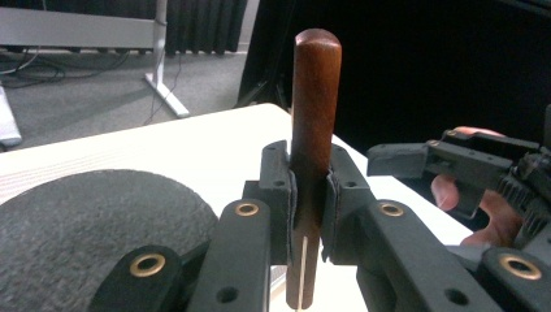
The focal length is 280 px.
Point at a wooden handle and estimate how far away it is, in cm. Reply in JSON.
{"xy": [316, 77], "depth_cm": 7.5}
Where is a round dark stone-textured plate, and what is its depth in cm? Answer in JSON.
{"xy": [98, 213], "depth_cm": 28.2}
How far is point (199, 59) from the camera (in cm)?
237.0
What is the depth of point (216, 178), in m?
0.39
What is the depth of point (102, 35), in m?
1.44
